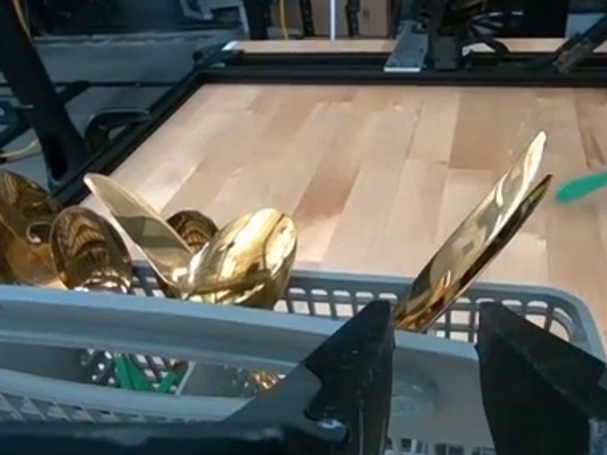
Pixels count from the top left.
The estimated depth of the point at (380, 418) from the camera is 8.6 cm.
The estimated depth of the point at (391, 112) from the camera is 65.3 cm.
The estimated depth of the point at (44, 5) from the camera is 398.7 cm.
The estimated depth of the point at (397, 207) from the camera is 49.6 cm.
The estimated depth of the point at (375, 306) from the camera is 10.1 cm.
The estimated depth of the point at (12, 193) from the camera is 25.8 cm.
